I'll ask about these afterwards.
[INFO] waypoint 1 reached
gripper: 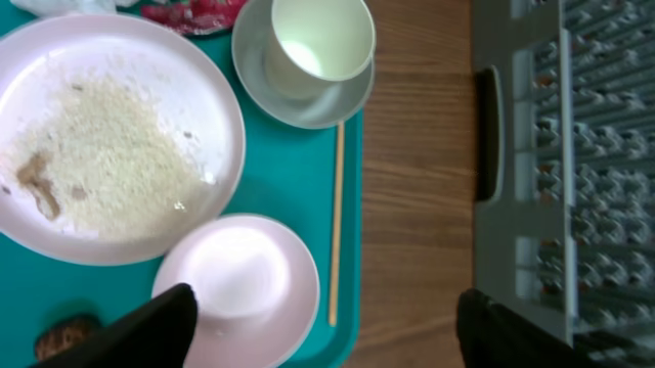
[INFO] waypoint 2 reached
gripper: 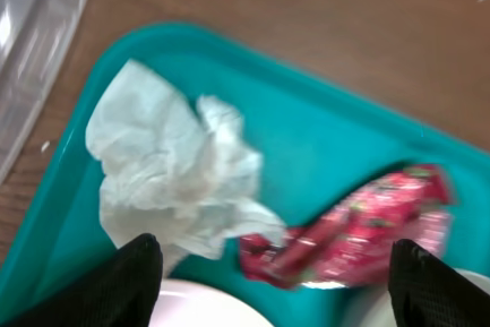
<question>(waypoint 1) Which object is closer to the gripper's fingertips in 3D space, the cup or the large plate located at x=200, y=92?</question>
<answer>the cup</answer>
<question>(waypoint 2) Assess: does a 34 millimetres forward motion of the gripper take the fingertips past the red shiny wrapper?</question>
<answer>no</answer>
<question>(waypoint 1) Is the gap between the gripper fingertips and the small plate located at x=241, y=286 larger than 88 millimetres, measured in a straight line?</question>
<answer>yes</answer>
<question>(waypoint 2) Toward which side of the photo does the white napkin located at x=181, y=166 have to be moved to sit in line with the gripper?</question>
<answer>right</answer>
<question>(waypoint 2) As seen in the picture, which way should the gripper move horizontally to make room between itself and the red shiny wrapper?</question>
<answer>left</answer>
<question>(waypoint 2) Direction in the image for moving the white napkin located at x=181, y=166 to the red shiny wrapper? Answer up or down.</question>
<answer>down</answer>
